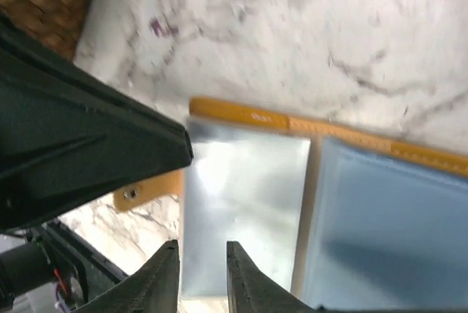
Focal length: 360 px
How far is the woven tray near <47, 6> in front of your fingers, counting only the direction they point? [cm]
14.5 cm
Which way should the end effector shift to line up with the woven tray near <47, 6>, left or right?
left
